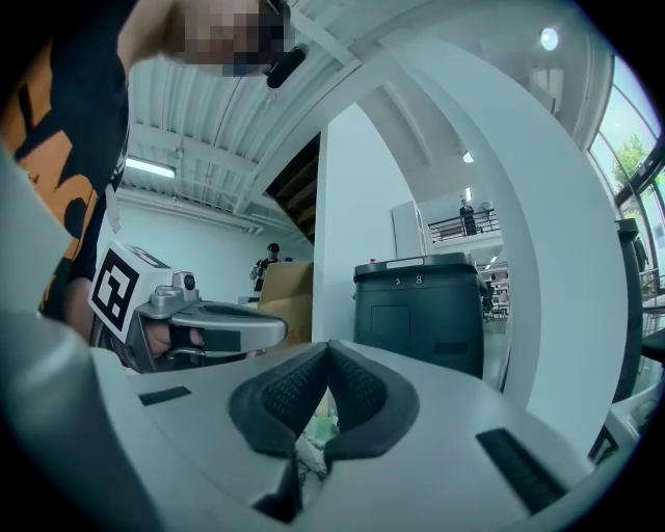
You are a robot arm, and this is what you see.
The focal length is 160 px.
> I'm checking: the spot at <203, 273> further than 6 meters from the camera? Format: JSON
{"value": false}
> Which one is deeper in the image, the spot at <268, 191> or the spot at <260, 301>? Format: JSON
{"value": "spot at <268, 191>"}
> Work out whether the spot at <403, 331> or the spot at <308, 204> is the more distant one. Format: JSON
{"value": "spot at <308, 204>"}
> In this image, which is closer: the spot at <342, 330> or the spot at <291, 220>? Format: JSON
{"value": "spot at <342, 330>"}
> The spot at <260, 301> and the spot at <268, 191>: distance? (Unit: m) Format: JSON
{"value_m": 2.01}
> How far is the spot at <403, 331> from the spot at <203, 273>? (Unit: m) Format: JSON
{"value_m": 3.40}
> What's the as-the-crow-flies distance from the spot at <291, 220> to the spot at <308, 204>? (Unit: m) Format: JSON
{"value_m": 0.46}
